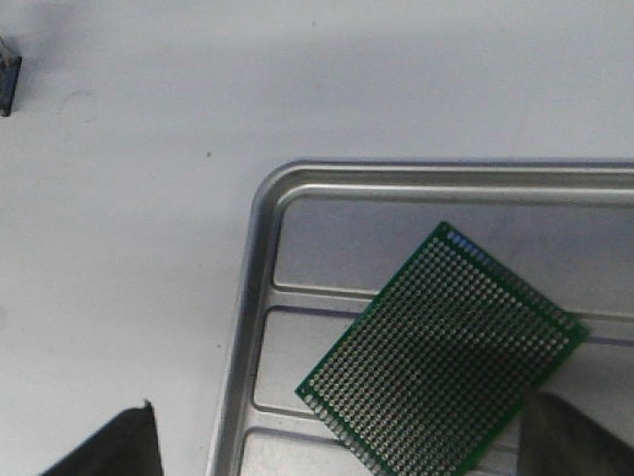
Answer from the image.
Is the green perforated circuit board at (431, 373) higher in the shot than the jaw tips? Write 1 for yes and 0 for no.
1
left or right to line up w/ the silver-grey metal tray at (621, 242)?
right
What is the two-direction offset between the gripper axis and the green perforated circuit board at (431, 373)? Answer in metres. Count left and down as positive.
[-0.031, 0.030]
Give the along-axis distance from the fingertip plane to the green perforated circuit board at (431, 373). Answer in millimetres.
81
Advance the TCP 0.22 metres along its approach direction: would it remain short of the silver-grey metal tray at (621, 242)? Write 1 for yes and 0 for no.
0
